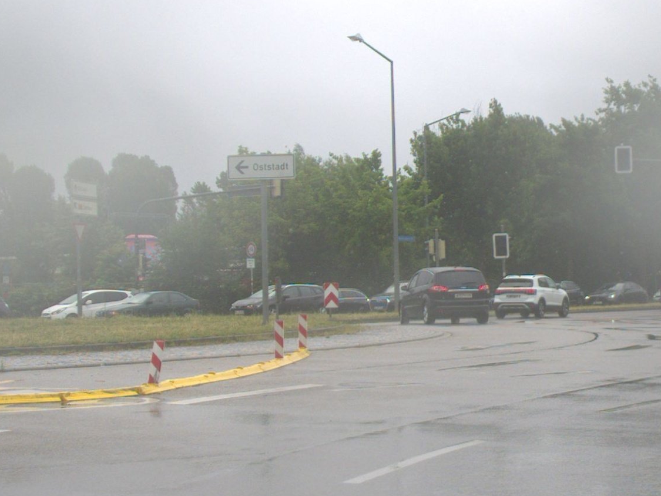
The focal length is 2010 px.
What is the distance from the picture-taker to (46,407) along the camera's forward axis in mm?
20024

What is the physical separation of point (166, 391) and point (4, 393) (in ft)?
5.73

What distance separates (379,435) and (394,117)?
11.5m

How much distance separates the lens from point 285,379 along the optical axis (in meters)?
23.7

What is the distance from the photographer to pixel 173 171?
36912mm

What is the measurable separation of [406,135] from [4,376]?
545 inches

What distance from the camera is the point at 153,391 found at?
2107 centimetres

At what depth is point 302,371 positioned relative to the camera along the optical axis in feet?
86.7

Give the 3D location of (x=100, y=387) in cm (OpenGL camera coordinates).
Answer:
(-257, -155, -2256)

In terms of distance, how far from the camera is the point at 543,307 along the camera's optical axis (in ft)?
235

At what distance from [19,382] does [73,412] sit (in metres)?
4.37

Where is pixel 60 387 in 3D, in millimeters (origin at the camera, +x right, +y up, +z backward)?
(-2937, -1508, -21954)

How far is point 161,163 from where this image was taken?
121 ft

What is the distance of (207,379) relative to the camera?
74.2 ft

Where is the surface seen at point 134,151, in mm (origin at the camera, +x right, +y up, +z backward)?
(-3575, 1739, -36881)

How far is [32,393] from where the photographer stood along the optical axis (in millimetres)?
21661
